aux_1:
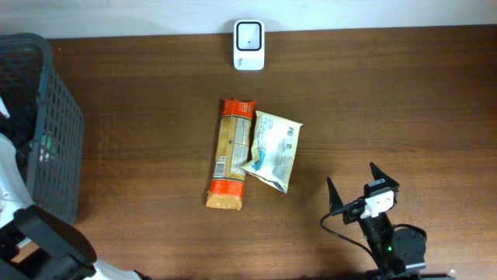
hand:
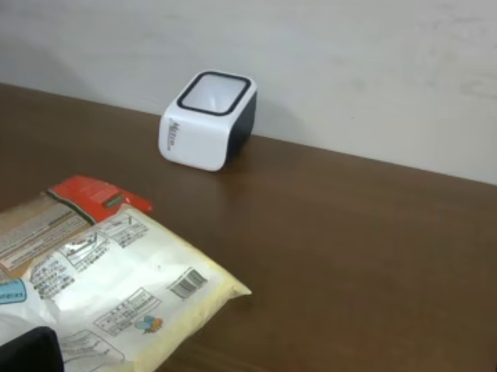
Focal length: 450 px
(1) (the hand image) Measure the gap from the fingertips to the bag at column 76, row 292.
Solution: ~23.2 cm.
